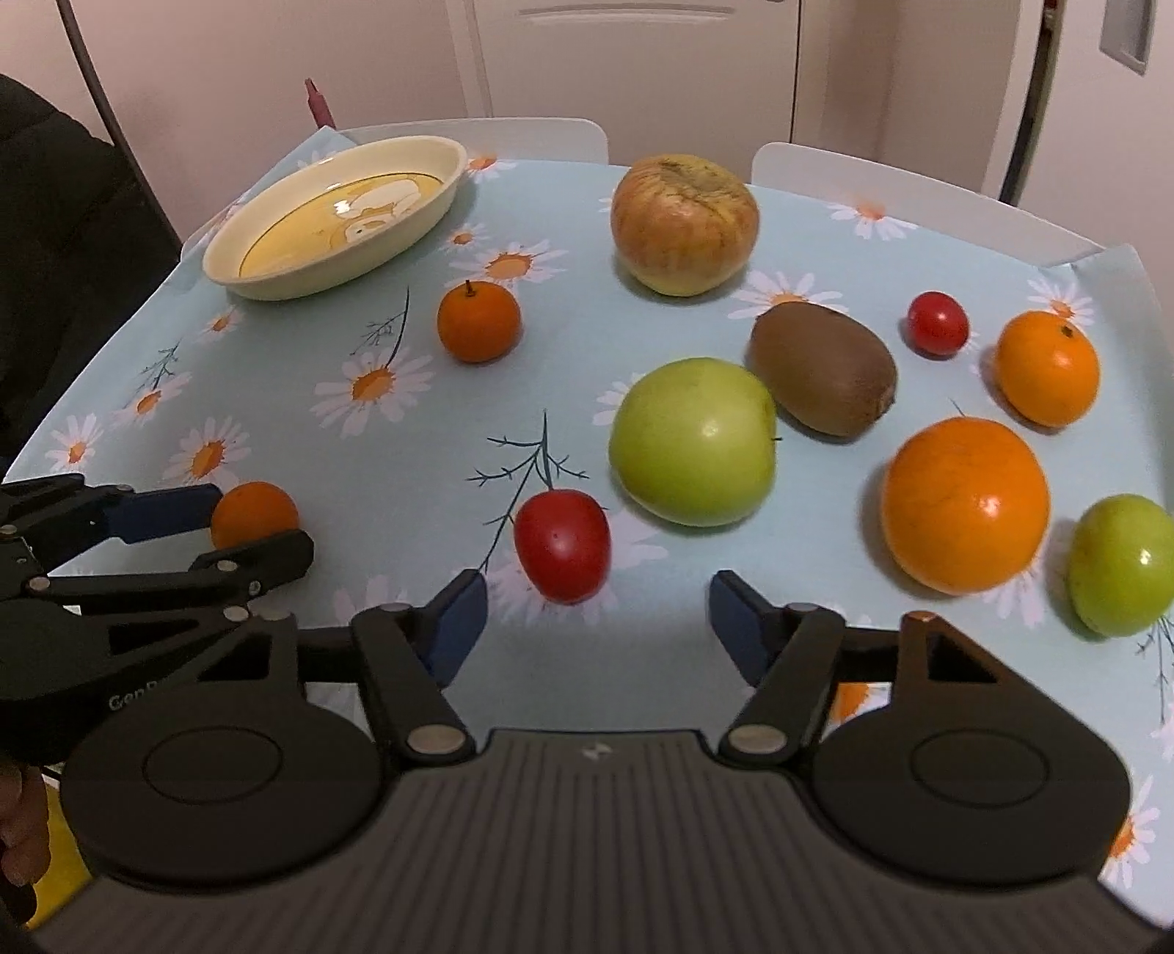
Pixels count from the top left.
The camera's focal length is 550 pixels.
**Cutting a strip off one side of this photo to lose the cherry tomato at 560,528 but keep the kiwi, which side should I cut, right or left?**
left

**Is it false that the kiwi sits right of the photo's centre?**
no

